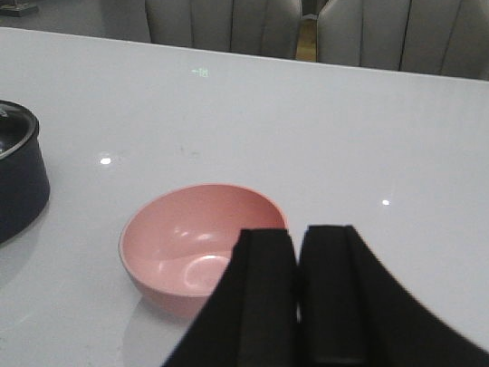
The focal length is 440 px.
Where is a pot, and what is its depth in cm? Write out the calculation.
Location: (24, 189)
Edge pixels: (24, 108), (24, 227)
Apparent span = 227 - 108 = 119 px
Actual span ≈ 12.4 cm
Depth = focal length × actual span / apparent span = 440 × 12.4 / 119 = 45.8 cm
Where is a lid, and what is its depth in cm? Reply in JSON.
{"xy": [19, 124], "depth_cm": 48.5}
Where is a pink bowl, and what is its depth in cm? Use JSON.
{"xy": [176, 245], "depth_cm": 40.8}
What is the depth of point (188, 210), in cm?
41.4
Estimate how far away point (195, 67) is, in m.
0.846
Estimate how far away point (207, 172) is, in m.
0.542
